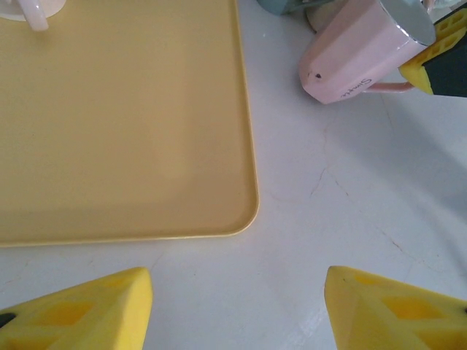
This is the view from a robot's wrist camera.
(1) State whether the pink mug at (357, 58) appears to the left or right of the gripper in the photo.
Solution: right
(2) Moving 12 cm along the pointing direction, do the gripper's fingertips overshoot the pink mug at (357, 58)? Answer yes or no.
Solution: no
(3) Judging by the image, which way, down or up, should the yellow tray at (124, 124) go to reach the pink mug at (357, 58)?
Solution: up
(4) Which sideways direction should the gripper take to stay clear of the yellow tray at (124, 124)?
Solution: right
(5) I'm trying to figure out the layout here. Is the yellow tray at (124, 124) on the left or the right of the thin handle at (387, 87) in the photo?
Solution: left
